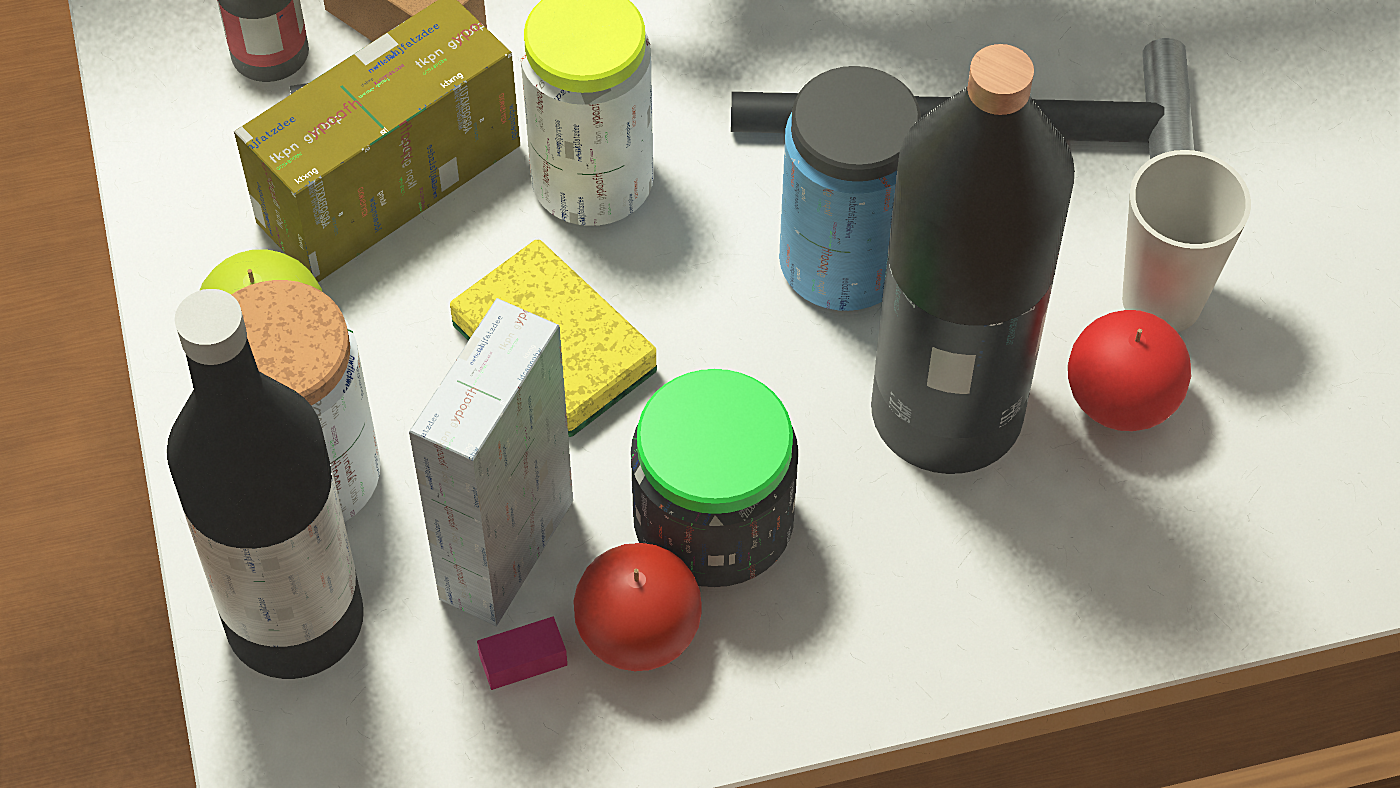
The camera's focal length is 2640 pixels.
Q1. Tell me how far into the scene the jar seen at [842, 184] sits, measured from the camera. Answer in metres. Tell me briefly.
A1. 1.44m from the camera.

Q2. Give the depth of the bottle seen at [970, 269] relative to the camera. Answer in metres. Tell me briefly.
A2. About 1.32m.

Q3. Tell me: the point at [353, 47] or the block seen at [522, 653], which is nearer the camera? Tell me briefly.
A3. It looks like the block seen at [522, 653] is nearer.

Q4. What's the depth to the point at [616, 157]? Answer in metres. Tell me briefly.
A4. Its depth is about 1.52m.

